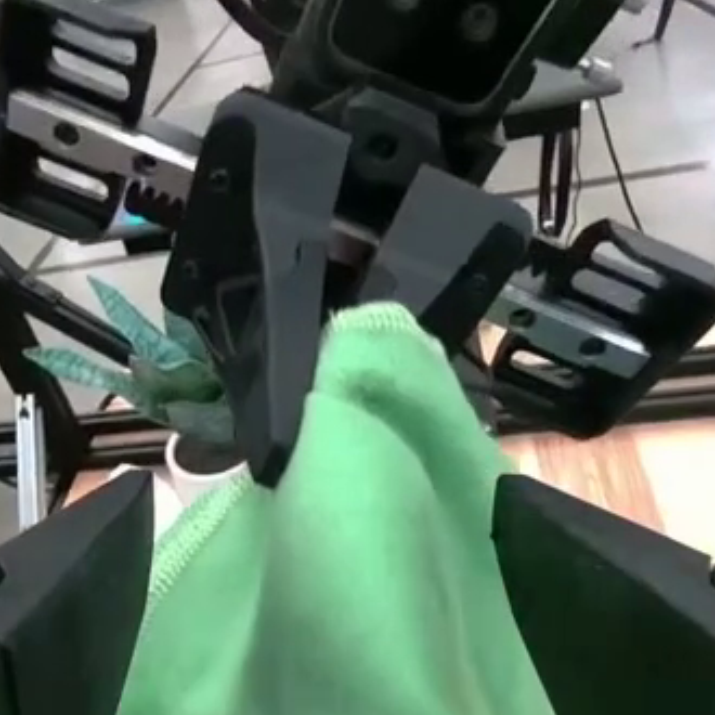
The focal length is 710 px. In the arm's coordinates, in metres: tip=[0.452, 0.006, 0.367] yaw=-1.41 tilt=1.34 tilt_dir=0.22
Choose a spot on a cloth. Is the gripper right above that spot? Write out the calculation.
Cloth: at (358, 486)
Where the gripper would land: (328, 499)
Gap right in the picture ≈ 0.005 m
Gap up in the picture ≈ -0.002 m
Picture right, in the arm's axes = (cos(yaw), sin(yaw)) = (cos(-1.41), sin(-1.41)) = (0.160, -0.987)
Picture up, in the arm's axes = (-sin(yaw), cos(yaw)) = (0.987, 0.160)
Move = gap right × picture right + gap up × picture up = 0.005 × (0.160, -0.987) + (-0.002) × (0.987, 0.160) = (-0.001, -0.005) m
Target = tip + move = (0.452, 0.006) + (-0.001, -0.005) = (0.451, 0.001) m
Distance to move = √((-0.001)² + (-0.005)²) = 0.005 m
Lined up (within 0.02 m)? 0.005 < 0.02, so yes
